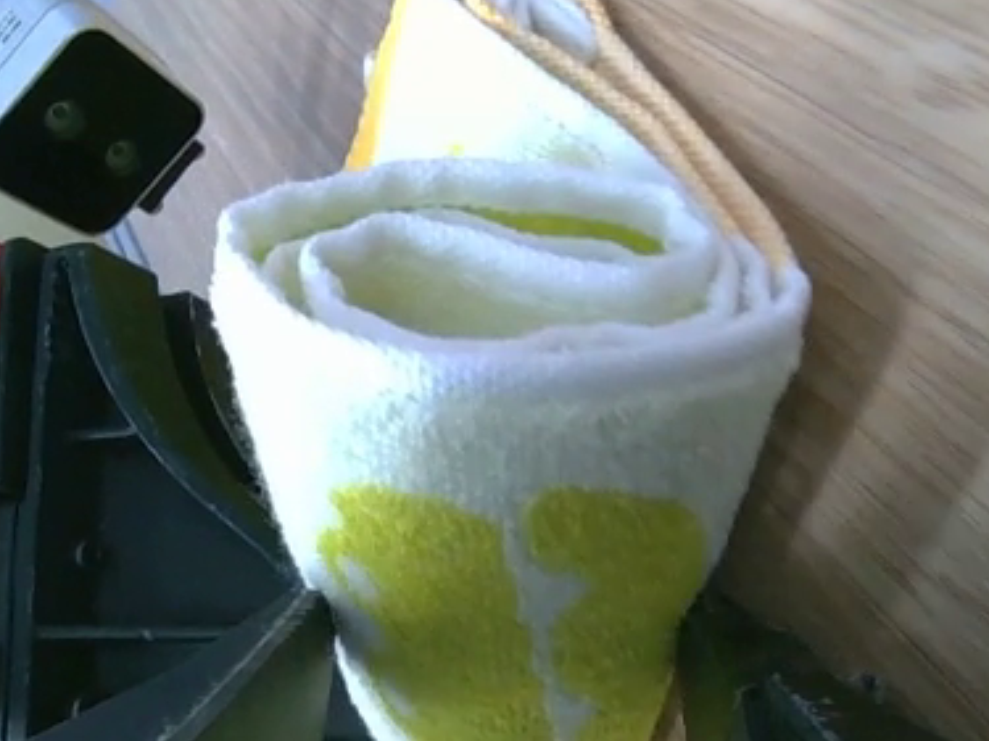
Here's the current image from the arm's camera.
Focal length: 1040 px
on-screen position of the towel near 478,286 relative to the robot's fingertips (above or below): above
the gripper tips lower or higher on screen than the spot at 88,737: higher
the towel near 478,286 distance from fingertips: 5 centimetres
